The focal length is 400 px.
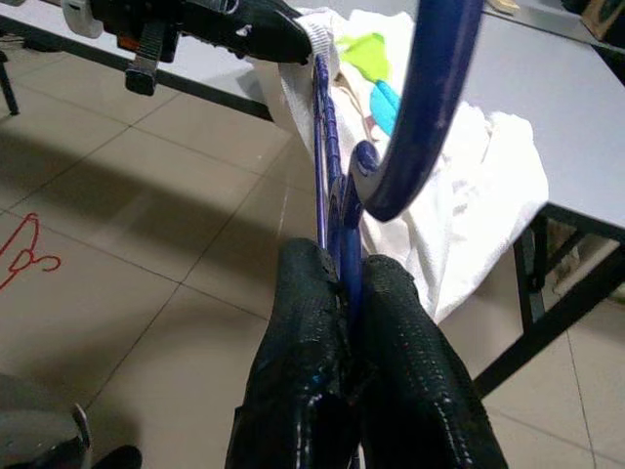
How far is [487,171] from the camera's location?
0.37 meters

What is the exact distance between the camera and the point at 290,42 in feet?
0.83

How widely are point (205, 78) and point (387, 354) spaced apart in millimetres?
367

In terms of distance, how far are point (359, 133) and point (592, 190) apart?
0.24 metres

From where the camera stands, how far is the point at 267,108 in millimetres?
357

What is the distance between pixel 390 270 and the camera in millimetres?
80

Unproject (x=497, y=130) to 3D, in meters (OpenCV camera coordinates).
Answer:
(0.203, -0.110, 0.421)

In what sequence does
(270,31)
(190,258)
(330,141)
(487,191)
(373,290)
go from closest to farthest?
1. (373,290)
2. (330,141)
3. (270,31)
4. (487,191)
5. (190,258)

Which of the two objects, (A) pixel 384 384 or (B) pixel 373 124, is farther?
(B) pixel 373 124

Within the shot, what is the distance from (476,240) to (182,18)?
28.6cm

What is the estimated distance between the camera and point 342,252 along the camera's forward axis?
0.08 metres

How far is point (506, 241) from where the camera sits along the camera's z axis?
348 mm

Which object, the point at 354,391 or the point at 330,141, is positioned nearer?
the point at 354,391

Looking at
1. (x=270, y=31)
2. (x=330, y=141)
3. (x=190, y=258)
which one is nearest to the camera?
(x=330, y=141)

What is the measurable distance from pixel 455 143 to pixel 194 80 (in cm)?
26.0

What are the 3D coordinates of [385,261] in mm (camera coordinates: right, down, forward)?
(16, 6, 83)

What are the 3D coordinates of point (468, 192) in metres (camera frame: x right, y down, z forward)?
(0.144, -0.036, 0.355)

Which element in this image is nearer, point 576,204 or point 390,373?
point 390,373

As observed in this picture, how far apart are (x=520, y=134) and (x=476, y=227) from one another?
142 millimetres

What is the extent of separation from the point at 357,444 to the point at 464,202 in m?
0.32

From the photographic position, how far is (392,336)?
0.06 m

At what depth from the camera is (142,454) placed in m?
0.77

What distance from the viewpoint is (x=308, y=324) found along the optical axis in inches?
2.46
